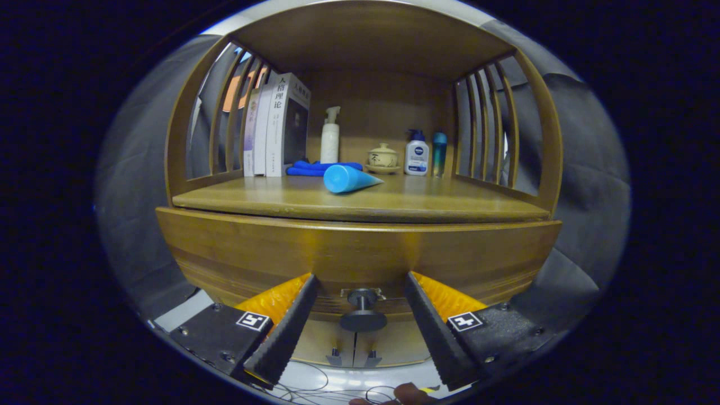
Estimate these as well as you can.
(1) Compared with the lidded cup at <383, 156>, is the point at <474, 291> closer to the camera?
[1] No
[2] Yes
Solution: 2
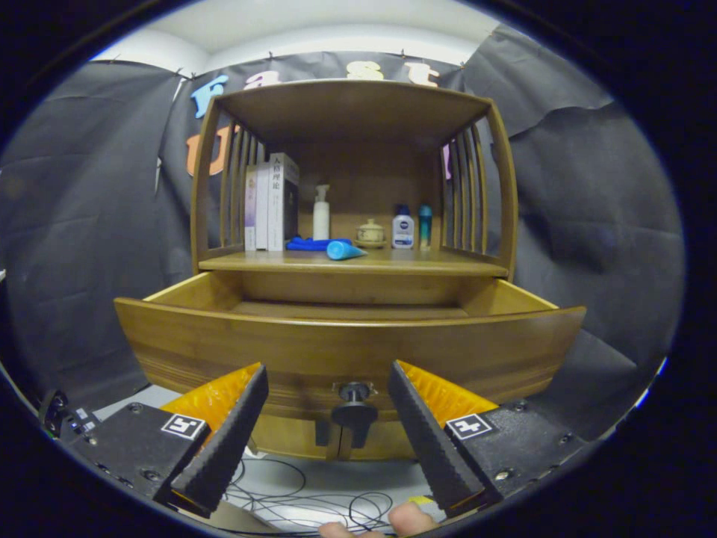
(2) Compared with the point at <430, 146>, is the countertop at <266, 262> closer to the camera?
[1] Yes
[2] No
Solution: 1
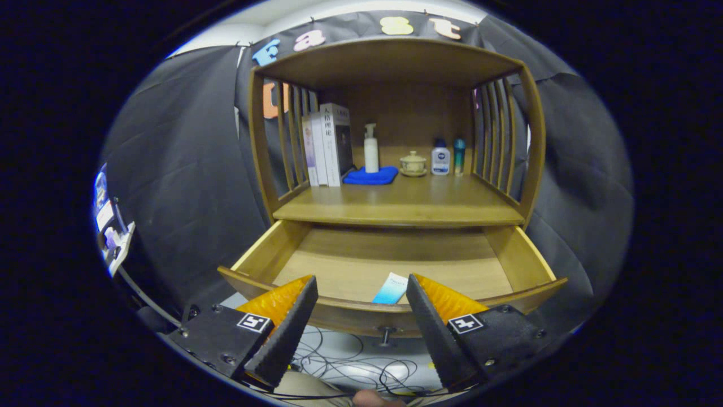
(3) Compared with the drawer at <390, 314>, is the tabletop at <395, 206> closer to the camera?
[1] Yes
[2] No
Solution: 2
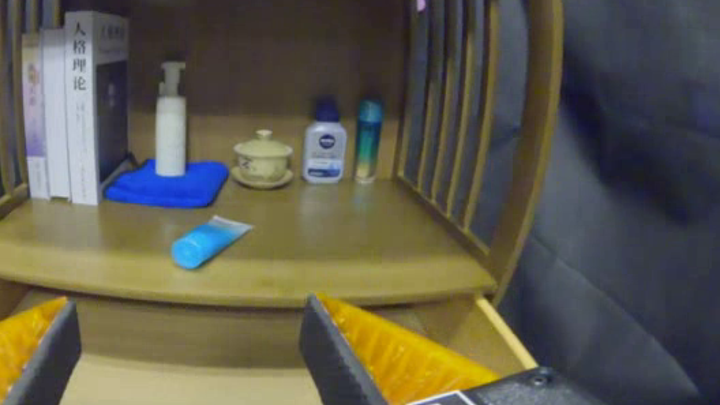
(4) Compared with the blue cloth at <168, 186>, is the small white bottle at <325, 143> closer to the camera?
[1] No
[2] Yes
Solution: 1
